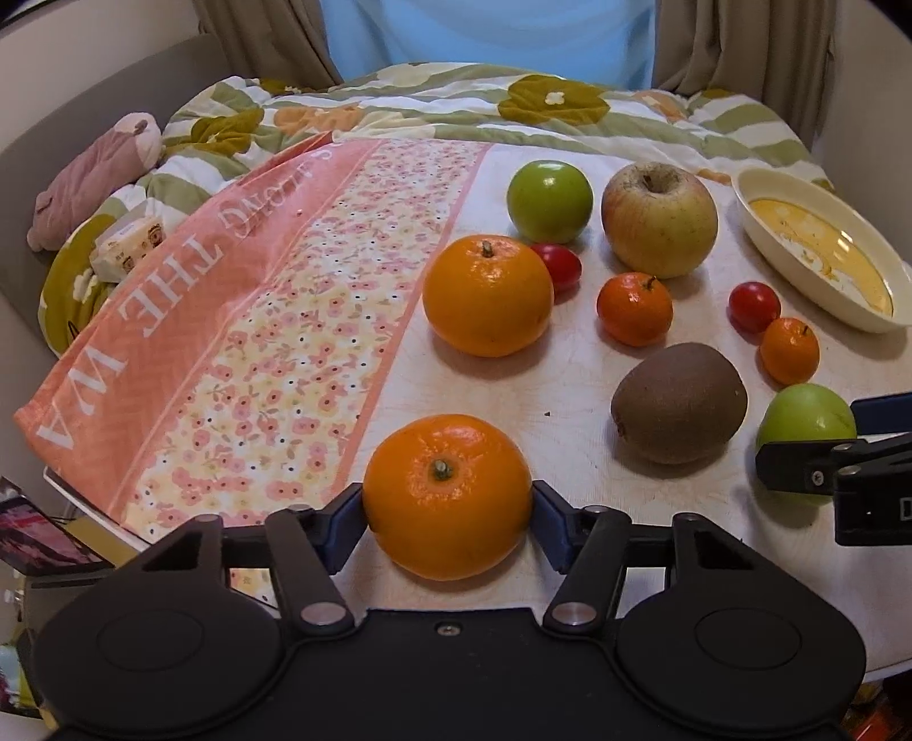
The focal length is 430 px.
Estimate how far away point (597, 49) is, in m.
1.031
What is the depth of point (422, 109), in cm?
84.5
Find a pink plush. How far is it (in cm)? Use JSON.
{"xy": [125, 153], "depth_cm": 62.4}
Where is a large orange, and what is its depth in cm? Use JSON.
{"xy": [448, 484], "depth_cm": 12.7}
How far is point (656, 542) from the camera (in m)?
0.092
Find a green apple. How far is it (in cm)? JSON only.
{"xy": [549, 196], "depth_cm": 22.7}
